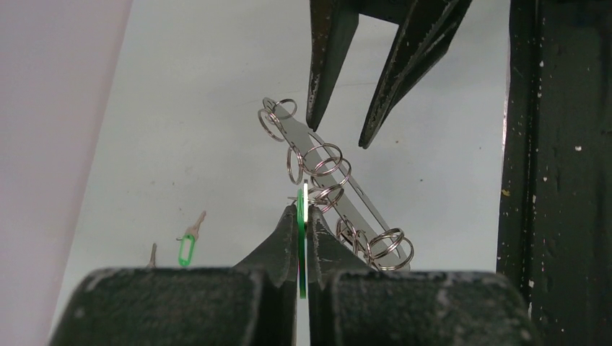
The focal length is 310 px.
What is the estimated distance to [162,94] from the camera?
1.836 feet

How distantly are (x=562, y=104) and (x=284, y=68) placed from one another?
329mm

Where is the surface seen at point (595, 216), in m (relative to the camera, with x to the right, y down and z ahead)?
(0.246, 0.037, 0.264)

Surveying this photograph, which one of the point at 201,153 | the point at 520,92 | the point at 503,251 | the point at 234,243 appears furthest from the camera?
the point at 201,153

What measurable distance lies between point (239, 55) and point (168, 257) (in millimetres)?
335

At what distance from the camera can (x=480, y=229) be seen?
30.3cm

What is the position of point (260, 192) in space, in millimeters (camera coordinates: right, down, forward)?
(-66, 26, 425)

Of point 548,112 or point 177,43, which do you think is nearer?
point 548,112

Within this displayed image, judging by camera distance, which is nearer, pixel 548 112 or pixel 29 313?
pixel 548 112

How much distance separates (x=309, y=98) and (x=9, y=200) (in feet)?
2.025

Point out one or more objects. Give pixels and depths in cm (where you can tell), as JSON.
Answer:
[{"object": "keyring", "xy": [332, 196]}, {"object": "black rail", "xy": [556, 144], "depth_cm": 28.6}, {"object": "thin green key tag", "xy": [301, 232], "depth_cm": 10.6}]

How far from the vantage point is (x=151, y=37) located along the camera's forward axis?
1.998 ft

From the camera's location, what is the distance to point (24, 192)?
531mm

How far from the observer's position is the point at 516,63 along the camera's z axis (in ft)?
1.046

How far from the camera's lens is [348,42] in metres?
0.171

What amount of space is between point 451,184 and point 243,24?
0.403m

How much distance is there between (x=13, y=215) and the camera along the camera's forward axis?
52.0cm

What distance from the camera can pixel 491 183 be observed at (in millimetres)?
307
